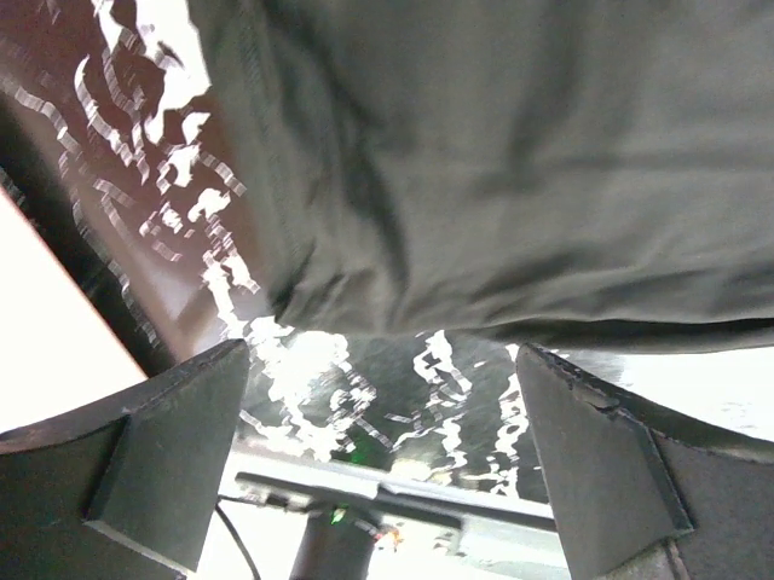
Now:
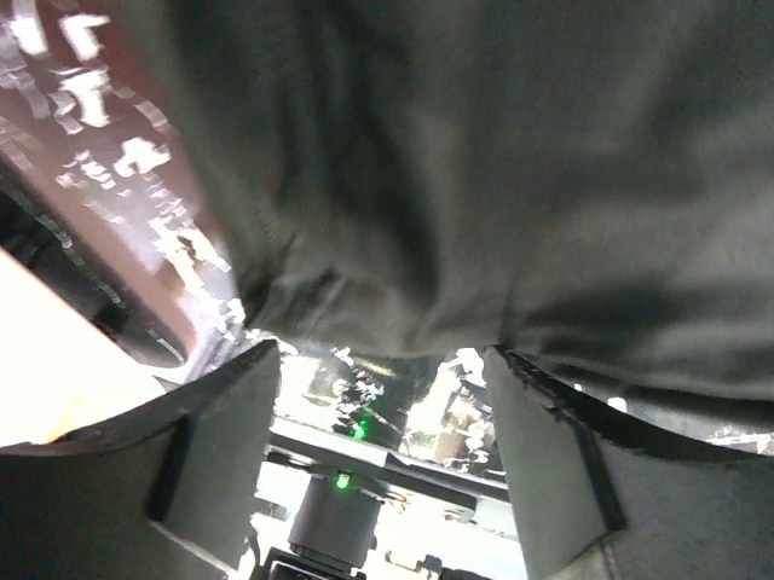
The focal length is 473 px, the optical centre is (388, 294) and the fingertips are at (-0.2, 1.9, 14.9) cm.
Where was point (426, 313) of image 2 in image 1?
[403, 293]
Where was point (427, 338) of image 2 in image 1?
[405, 316]
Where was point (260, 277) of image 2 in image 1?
[287, 283]
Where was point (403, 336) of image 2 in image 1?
[386, 312]
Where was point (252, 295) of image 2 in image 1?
[279, 299]
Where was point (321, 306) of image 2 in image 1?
[329, 301]
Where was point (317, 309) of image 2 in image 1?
[327, 304]
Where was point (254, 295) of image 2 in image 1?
[281, 298]
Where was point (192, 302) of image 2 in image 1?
[220, 328]
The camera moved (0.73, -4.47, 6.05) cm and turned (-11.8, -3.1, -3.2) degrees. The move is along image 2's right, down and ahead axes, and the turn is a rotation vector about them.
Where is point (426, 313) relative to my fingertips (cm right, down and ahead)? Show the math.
Same point in image 1: (403, 293)
Lens distortion: small
Without the rotation = (403, 293) rotated by (11.8, 3.1, 3.2) degrees = (432, 196)
Disparity in y = 196 - 313 = -117 px
Pixels from centre = 196 - 294 = -98 px
Depth = (focal length * move down - pixels from centre * move ahead) / disparity = (473 * (-4.47) - (-98) * 6.05) / (-117) = (-2114.31 - (-592.9)) / (-117) = -1521.41 / (-117) = 13.0 cm
Right of the camera = (x - centre x) * depth / focal length = (426 - 388) * 13.0 / 473 = 1.0 cm
Down from the camera = (y - centre y) * depth / focal length = (313 - 294) * 13.0 / 473 = 0.5 cm
From the fingertips = (right, down, depth) - fingertips = (1.0, 0.5, 13.0) - (-0.2, 1.9, 14.9) = (1.2, -1.4, -1.9) cm
Would closing now pinch that exact spot? no
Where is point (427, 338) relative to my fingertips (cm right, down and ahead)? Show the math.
Same point in image 1: (405, 316)
Lens distortion: small
Without the rotation = (405, 316) rotated by (11.8, 3.1, 3.2) degrees = (433, 220)
Disparity in y = 220 - 338 = -118 px
Pixels from centre = 220 - 294 = -74 px
Depth = (focal length * move down - pixels from centre * move ahead) / disparity = (473 * (-4.47) - (-74) * 6.05) / (-118) = (-2114.31 - (-447.7)) / (-118) = -1666.61 / (-118) = 14.1 cm
Right of the camera = (x - centre x) * depth / focal length = (427 - 388) * 14.1 / 473 = 1.2 cm
Down from the camera = (y - centre y) * depth / focal length = (338 - 294) * 14.1 / 473 = 1.3 cm
From the fingertips = (right, down, depth) - fingertips = (1.2, 1.3, 14.1) - (-0.2, 1.9, 14.9) = (1.4, -0.6, -0.8) cm
Would closing now pinch that exact spot? maybe
